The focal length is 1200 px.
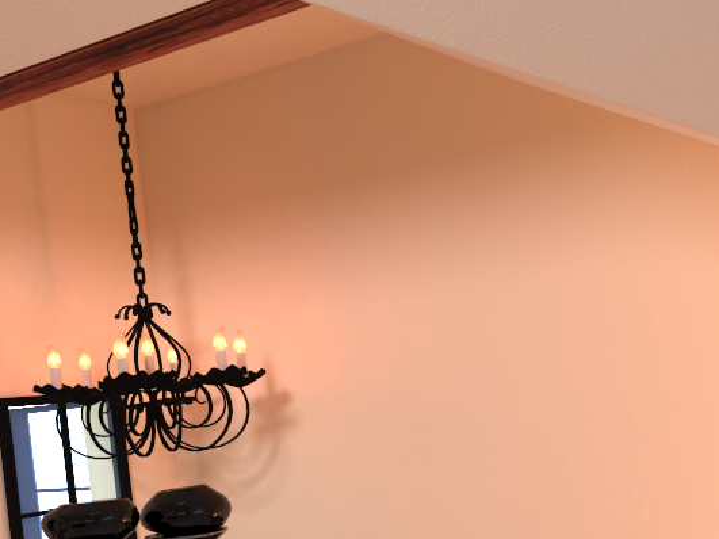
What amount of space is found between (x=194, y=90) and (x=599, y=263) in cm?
138

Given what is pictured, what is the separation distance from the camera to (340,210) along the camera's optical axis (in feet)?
10.9

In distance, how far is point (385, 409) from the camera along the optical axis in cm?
320

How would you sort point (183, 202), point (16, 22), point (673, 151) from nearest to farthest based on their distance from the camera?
point (16, 22)
point (673, 151)
point (183, 202)

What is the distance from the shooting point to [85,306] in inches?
135

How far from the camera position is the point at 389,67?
10.7ft

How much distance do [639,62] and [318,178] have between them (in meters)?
1.79

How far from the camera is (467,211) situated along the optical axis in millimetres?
3094

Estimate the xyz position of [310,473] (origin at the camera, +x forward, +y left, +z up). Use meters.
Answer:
(3.33, 0.14, -0.57)

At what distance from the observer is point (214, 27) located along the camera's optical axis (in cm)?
194

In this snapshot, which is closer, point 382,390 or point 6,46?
point 6,46

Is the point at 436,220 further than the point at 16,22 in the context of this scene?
Yes

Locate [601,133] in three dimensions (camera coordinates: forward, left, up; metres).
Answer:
(2.91, -0.57, 0.31)

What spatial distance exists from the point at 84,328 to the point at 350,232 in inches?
32.0

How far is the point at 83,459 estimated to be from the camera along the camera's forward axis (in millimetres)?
3305

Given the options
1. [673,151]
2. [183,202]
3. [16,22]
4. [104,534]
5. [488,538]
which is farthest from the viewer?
[183,202]

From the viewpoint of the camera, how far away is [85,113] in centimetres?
358

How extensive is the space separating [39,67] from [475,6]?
2.55 feet

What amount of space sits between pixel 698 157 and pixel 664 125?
0.86 meters

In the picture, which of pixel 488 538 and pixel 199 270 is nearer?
pixel 488 538

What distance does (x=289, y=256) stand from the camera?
3396 mm

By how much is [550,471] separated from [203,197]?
133 cm

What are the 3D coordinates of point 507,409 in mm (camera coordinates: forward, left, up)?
(3004, -369, -351)
